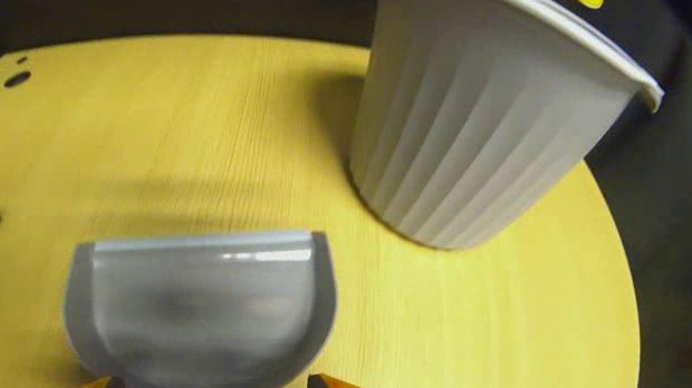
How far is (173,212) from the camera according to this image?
315mm

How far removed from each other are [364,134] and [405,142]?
0.188 ft

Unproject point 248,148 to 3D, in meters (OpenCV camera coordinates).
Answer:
(-0.109, -0.060, 0.394)

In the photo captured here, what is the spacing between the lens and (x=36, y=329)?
19.8cm

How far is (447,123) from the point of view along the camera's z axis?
241 mm

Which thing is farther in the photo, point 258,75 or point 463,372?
point 258,75

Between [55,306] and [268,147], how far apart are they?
29.8 centimetres

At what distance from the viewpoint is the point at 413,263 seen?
1.160 feet

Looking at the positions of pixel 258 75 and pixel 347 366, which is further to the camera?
pixel 258 75

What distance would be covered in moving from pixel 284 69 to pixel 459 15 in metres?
0.386

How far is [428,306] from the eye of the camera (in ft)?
1.082

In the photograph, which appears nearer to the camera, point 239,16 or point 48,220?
point 48,220

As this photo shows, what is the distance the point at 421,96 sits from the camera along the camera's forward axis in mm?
239

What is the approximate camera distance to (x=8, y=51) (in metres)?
0.445

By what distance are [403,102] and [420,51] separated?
49 millimetres

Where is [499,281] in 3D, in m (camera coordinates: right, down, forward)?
(0.182, 0.099, 0.369)

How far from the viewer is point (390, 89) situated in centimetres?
26.2

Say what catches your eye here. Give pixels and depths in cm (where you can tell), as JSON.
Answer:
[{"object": "grey dustpan", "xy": [200, 314]}, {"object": "white ribbed garbage bin", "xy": [473, 125], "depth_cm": 23.0}]
